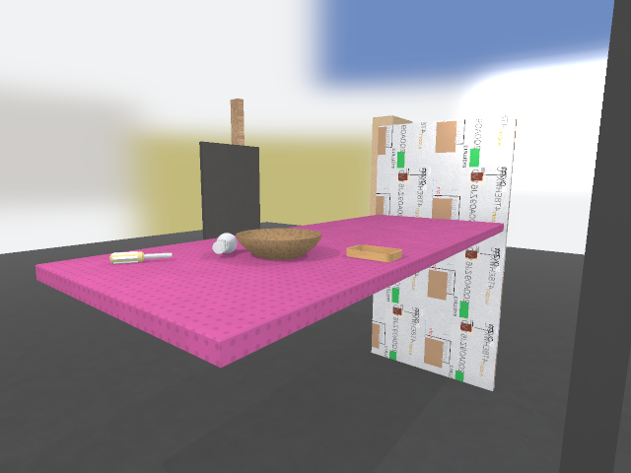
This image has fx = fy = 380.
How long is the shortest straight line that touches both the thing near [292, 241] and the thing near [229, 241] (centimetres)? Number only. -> 1.0
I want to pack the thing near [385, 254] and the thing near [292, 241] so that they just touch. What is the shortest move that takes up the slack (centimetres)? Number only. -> 5.6
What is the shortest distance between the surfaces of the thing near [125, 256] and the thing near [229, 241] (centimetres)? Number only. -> 7.4
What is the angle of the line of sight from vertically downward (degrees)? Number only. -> 81
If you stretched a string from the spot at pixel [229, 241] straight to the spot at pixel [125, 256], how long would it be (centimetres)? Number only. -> 18.7
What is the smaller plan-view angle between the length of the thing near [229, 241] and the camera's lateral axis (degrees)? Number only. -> 86
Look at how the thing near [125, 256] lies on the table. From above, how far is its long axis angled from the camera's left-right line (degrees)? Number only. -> 21
